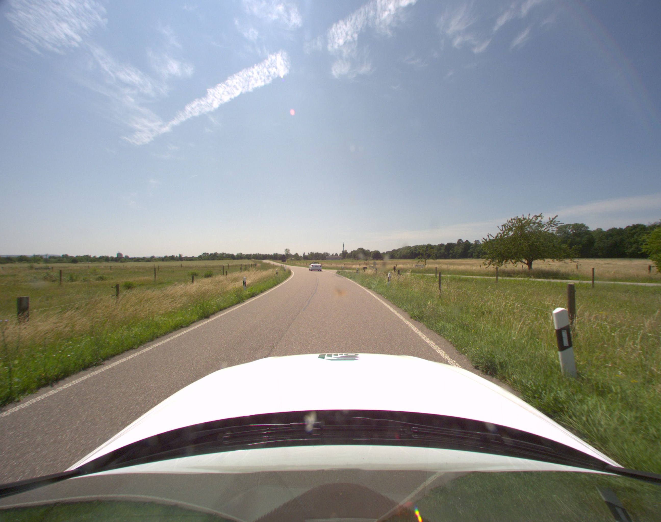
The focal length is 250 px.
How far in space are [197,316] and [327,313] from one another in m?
3.93

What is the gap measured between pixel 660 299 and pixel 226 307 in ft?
65.2

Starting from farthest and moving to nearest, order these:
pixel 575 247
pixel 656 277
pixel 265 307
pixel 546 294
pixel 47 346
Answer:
pixel 575 247, pixel 656 277, pixel 546 294, pixel 265 307, pixel 47 346

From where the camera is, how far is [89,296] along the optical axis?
63.5 feet

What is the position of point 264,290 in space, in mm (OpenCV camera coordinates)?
(-4084, 1776, 14344)

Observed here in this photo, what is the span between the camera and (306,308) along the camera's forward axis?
27.7 feet

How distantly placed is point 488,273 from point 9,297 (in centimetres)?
4287

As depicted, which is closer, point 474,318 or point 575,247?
point 474,318

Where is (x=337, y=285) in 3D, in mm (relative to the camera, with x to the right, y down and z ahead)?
(173, 1800, 17166)

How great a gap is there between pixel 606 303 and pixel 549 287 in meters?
8.95

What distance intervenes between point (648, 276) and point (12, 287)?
5301 cm

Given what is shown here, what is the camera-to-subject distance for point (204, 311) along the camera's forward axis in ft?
25.6

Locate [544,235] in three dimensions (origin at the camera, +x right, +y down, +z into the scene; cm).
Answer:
(1990, -227, 2353)

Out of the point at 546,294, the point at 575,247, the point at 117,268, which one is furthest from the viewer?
the point at 117,268

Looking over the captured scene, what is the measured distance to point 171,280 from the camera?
34.8 metres

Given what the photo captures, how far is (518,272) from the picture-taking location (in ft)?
86.8

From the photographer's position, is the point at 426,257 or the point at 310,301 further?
the point at 426,257

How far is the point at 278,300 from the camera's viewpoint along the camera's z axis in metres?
11.2

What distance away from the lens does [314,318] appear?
23.1 feet

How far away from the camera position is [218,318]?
7.82m

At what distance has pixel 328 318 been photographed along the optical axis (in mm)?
6968

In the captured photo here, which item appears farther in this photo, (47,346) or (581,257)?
(581,257)

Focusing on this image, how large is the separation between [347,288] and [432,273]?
23152 mm
